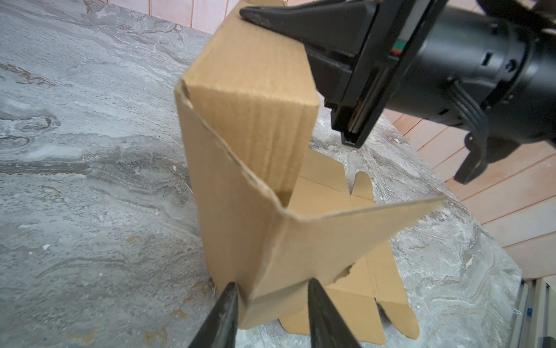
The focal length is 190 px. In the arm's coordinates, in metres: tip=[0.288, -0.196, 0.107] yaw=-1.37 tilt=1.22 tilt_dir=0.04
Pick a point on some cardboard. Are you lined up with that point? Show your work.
Cardboard: at (248, 100)
Going straight down, the gripper lands at: (224, 322)
Offset right in the picture ~ -0.035 m (measured parallel to the ground, though from here the point appears right of the landing spot)
Offset up in the picture ~ 0.037 m
Picture right, in the arm's axes = (cos(yaw), sin(yaw)) = (cos(-1.37), sin(-1.37)) = (0.199, -0.980)
Picture up, in the arm's axes = (-sin(yaw), cos(yaw)) = (0.980, 0.199)
Move = offset right * picture right + offset up * picture up = -0.035 * (0.199, -0.980) + 0.037 * (0.980, 0.199) = (0.029, 0.042) m
New position = tip + move = (0.288, -0.196) + (0.029, 0.042) = (0.317, -0.154) m
Length of the move = sqrt(0.029**2 + 0.042**2) = 0.051 m
Lined up (within 0.02 m)? 0.051 >= 0.02, so no
